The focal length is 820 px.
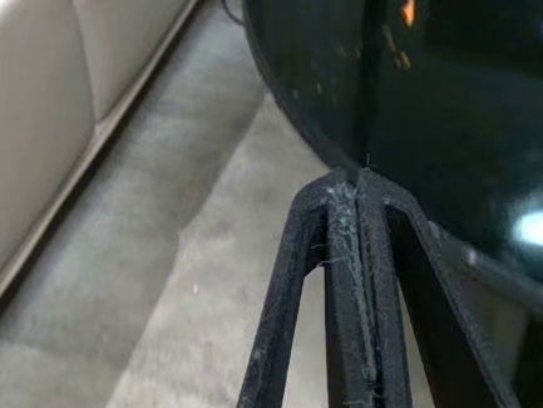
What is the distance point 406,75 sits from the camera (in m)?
0.65

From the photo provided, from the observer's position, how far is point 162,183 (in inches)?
48.94

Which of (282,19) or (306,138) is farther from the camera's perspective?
(282,19)

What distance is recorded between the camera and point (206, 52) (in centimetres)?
148.8

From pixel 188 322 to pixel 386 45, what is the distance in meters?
0.51

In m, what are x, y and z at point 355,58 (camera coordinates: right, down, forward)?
(0.067, -0.116, 0.673)

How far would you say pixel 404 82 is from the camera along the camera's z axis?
645 mm

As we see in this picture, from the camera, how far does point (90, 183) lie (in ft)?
4.09

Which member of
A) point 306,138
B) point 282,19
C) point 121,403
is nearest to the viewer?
point 306,138

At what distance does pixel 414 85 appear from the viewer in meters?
0.64

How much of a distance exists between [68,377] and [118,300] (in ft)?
0.43

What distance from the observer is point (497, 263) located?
0.51m

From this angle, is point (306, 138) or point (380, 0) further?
point (380, 0)

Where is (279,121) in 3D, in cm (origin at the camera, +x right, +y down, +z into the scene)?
(1.0, -12.9, 133.6)

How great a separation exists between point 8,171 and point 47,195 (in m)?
0.11

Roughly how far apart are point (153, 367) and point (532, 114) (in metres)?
0.58

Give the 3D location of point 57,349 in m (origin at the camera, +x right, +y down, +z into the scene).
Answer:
(-0.271, 0.186, 1.026)

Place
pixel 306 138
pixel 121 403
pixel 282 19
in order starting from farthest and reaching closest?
pixel 121 403, pixel 282 19, pixel 306 138

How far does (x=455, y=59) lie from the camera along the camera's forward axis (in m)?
0.67

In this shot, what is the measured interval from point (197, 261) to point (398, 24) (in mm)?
529

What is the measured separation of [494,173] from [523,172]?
2.0 cm

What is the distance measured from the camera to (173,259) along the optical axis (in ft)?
3.73
